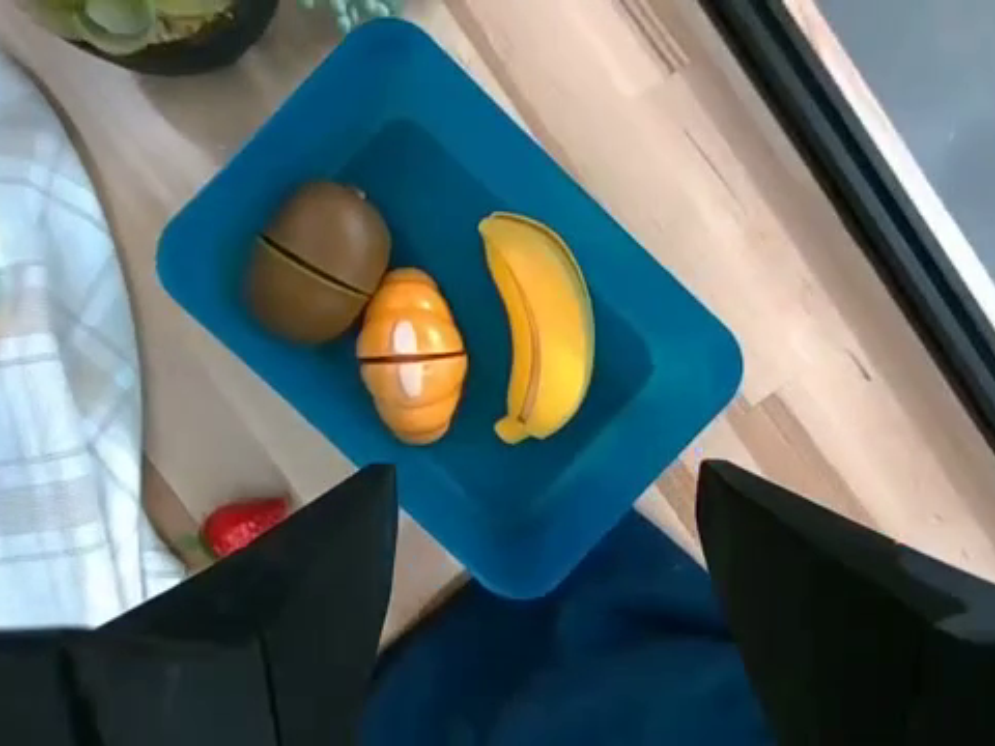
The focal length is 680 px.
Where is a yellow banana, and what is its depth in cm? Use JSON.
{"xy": [531, 262], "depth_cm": 27.5}
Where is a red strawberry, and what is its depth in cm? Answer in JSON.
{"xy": [245, 519], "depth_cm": 27.7}
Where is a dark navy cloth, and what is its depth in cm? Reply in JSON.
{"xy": [600, 664], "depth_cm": 27.7}
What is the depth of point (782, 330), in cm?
31.0
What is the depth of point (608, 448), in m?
0.300
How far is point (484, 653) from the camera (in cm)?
29.5
